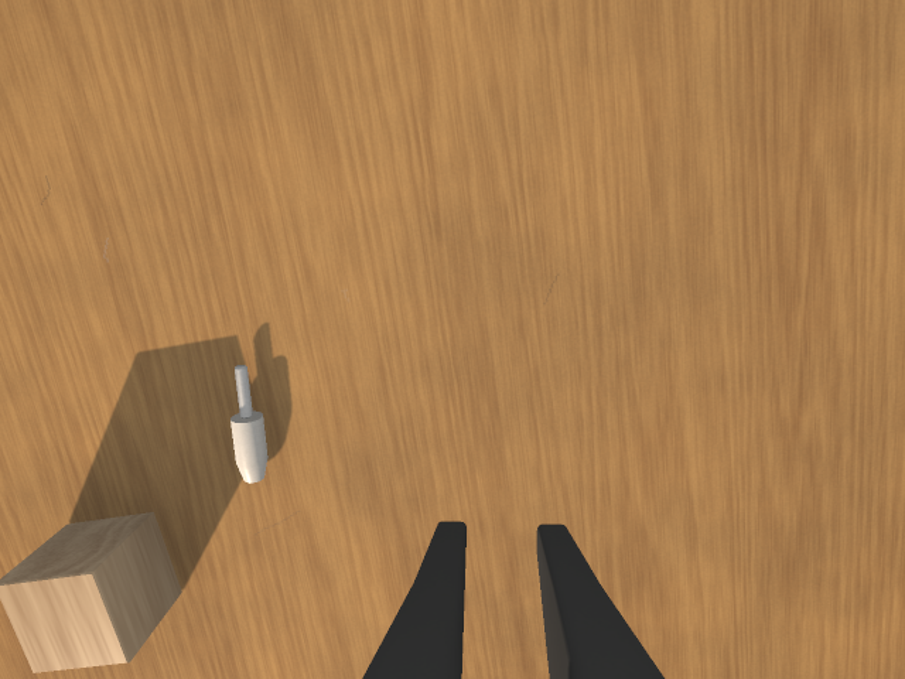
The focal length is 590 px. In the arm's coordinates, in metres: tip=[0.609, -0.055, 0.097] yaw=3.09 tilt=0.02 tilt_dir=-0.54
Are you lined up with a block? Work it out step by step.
Block: at (91, 593)
Where the gripper would land: (499, 422)
Gap right in the picture ≈ -0.127 m
Gap up in the picture ≈ -0.047 m
Picture right, in the arm's axes = (cos(yaw), sin(yaw)) = (cos(3.09), sin(3.09)) = (-0.999, 0.052)
Picture up, in the arm's axes = (-sin(yaw), cos(yaw)) = (-0.052, -0.999)
Move = gap right × picture right + gap up × picture up = -0.127 × (-0.999, 0.052) + (-0.047) × (-0.052, -0.999) = (0.129, 0.040) m
Goal = tip + move = (0.609, -0.055) + (0.129, 0.040) = (0.738, -0.015) m
Length of the move = √(0.129² + 0.040²) = 0.135 m
Lined up (within 0.02 m)? 0.135 ≥ 0.02, so no
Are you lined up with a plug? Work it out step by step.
Plug: at (248, 432)
Where the gripper would land: (499, 422)
Gap right in the picture ≈ -0.082 m
Gap up in the picture ≈ -0.001 m
Picture right, in the arm's axes = (cos(yaw), sin(yaw)) = (cos(3.09), sin(3.09)) = (-0.999, 0.052)
Picture up, in the arm's axes = (-sin(yaw), cos(yaw)) = (-0.052, -0.999)
Move = gap right × picture right + gap up × picture up = -0.082 × (-0.999, 0.052) + (-0.001) × (-0.052, -0.999) = (0.082, -0.003) m
Goal = tip + move = (0.609, -0.055) + (0.082, -0.003) = (0.691, -0.058) m
Length of the move = √(0.082² + (-0.003)²) = 0.082 m
Lined up (within 0.02 m)? 0.082 ≥ 0.02, so no
